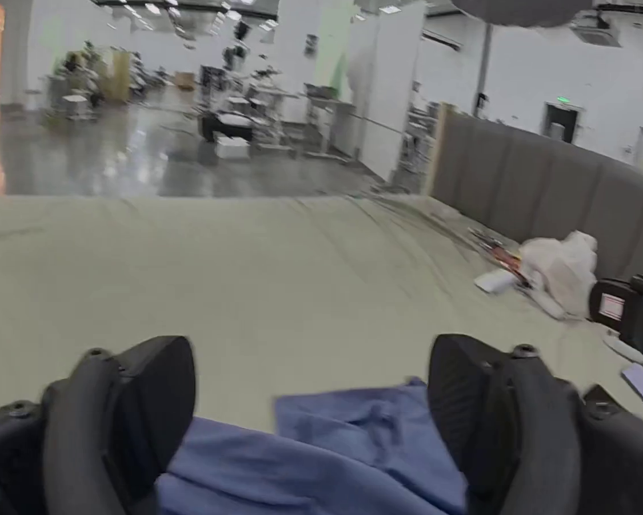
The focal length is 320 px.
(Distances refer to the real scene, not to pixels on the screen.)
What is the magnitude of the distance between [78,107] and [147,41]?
2509 millimetres

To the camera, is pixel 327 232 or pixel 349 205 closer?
pixel 327 232

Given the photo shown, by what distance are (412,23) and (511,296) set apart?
8.680ft

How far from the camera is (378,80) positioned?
2.920 meters

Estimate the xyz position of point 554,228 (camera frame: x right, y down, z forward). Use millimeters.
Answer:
(660, -51, 767)

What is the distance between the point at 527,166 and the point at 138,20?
780.8 centimetres

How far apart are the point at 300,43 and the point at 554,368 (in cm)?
580.6

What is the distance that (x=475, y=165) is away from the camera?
3.266 feet

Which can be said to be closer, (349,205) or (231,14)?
(349,205)

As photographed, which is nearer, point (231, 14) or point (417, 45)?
point (417, 45)

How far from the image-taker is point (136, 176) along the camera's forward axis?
240.0cm

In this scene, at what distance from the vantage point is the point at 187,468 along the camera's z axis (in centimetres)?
27.6

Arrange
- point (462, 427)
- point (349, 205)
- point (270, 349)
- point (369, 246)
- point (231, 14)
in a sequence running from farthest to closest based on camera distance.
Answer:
point (231, 14) → point (349, 205) → point (369, 246) → point (270, 349) → point (462, 427)

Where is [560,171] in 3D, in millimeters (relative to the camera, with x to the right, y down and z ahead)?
(672, -204, 723)

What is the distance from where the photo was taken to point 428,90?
7487 millimetres

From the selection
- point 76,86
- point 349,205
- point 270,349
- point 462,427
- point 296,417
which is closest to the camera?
point 462,427

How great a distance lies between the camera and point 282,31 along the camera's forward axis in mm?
4566

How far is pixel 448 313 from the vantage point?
58.6cm

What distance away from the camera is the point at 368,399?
398 millimetres

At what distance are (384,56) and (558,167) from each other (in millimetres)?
2701

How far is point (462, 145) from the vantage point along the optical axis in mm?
1035

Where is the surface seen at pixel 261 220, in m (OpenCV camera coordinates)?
(-0.158, -0.095, 0.837)

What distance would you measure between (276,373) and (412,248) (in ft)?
1.694
